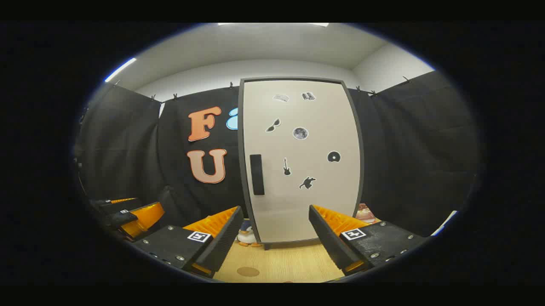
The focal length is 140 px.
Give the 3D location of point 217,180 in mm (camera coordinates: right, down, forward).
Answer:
(-420, 209, 947)

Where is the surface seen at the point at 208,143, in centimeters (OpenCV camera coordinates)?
(-48.7, -11.1, 93.6)

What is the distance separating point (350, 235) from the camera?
2.68 inches

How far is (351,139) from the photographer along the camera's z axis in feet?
1.276

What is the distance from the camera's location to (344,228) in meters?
0.088

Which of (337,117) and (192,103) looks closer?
(337,117)

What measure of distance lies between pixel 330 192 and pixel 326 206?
5.8 cm

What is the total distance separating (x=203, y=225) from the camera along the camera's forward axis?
0.093 meters

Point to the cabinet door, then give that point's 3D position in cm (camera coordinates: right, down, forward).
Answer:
[302,161], at (8.5, 1.8, 39.3)

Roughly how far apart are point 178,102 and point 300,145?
1.184 meters

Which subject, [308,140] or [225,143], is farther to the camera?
[225,143]

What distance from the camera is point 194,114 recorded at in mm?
923

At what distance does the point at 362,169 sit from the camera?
387 mm

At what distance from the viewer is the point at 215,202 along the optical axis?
0.967 metres

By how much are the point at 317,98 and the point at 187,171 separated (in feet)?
3.448

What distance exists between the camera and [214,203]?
3.172ft

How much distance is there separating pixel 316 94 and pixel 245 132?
274mm
